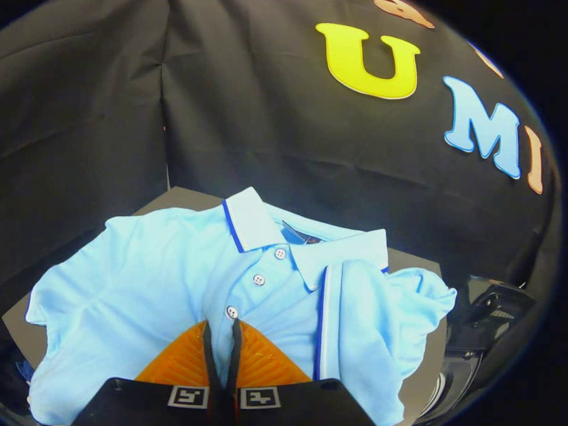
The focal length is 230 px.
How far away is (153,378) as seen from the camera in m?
0.057

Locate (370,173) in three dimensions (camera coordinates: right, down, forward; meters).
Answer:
(0.282, -0.145, 0.678)

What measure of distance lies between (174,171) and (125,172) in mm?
172

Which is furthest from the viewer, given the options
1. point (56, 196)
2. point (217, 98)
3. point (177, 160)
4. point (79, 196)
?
point (177, 160)

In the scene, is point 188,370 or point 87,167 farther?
point 87,167

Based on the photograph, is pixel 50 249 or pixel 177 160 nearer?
pixel 50 249

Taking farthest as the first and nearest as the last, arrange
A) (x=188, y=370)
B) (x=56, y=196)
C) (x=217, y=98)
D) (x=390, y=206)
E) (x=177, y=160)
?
(x=390, y=206), (x=177, y=160), (x=217, y=98), (x=56, y=196), (x=188, y=370)

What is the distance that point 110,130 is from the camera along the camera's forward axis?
41.9 centimetres

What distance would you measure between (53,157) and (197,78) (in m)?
0.461

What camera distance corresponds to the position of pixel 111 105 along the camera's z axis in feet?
1.282

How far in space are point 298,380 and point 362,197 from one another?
28.07 inches

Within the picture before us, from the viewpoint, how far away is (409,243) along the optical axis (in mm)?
745

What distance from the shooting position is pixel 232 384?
0.214 ft

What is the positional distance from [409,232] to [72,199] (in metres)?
1.050

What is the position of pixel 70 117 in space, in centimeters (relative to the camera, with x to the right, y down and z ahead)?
(-47.8, -29.0, 30.3)

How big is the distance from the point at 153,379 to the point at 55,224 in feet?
1.974

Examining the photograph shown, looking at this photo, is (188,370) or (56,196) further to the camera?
(56,196)

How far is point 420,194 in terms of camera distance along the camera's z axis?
2.147 feet

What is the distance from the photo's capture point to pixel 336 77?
0.539 m

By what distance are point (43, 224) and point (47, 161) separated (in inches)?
7.42

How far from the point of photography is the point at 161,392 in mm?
45

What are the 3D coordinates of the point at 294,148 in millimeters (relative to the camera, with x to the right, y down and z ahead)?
(39, -221, 664)

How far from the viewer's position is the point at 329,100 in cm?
57.9
